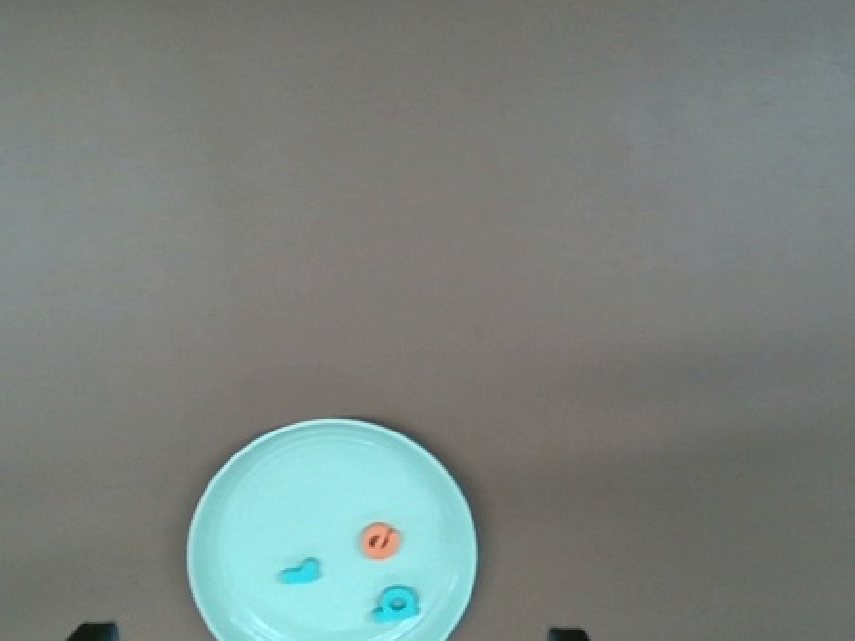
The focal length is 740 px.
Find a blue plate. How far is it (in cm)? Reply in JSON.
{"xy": [331, 536], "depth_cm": 52.4}
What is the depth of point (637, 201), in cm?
49.8
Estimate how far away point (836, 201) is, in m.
0.502
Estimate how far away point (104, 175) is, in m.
0.487
